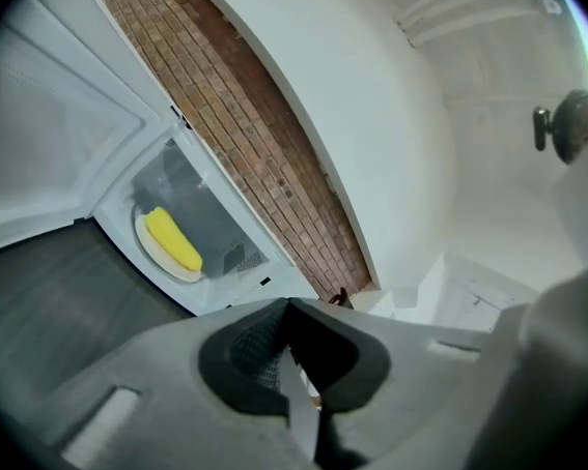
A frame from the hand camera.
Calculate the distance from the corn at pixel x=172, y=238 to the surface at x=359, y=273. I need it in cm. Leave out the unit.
124
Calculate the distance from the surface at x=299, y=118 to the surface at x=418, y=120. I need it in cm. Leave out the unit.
92
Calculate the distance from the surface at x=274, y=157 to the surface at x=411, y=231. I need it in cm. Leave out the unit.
117
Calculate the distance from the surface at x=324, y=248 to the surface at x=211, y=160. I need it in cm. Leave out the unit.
84
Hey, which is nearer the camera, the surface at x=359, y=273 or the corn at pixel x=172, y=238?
corn at pixel x=172, y=238
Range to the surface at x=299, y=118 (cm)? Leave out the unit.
60
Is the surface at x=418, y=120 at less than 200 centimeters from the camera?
yep
